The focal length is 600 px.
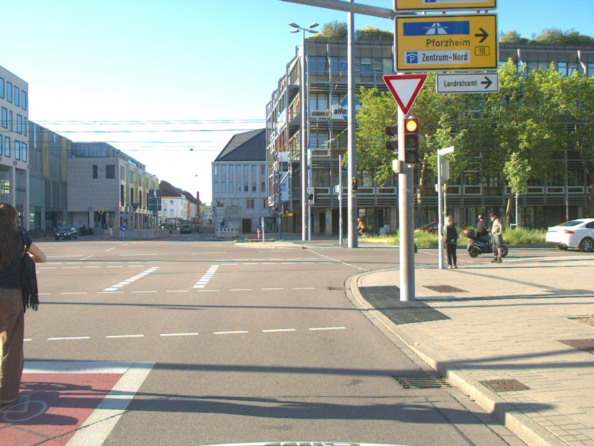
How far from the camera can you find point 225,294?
12161 millimetres

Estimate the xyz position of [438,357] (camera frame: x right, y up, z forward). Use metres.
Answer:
(1.56, -1.41, 6.69)

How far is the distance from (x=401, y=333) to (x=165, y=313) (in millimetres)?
3871

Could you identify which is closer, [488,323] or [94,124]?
[488,323]

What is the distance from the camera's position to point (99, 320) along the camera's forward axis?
8.87 meters

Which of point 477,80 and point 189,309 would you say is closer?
point 189,309

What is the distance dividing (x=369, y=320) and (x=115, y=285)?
691 cm

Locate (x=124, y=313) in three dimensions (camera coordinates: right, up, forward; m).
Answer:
(-2.77, -1.39, 9.60)

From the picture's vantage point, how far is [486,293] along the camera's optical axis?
12.1 meters

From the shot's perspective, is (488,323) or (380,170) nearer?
(488,323)

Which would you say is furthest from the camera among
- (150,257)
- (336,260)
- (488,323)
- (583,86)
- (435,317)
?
(583,86)

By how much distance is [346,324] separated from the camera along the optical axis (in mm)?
8866

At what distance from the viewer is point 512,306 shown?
1012 cm

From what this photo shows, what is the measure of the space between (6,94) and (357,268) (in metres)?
72.7

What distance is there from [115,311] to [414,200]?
61056mm

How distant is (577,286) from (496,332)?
19.7ft

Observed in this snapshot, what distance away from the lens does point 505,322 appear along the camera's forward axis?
8.60 meters

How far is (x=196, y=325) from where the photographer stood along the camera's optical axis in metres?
8.70

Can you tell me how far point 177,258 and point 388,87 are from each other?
13.7 meters

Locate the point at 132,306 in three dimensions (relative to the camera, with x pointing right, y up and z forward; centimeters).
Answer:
(-284, -138, 1029)

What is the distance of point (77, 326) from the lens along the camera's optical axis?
8305 millimetres

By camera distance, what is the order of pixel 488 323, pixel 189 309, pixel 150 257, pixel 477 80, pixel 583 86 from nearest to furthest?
pixel 488 323 < pixel 189 309 < pixel 477 80 < pixel 150 257 < pixel 583 86

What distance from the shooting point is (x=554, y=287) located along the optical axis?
12772 millimetres
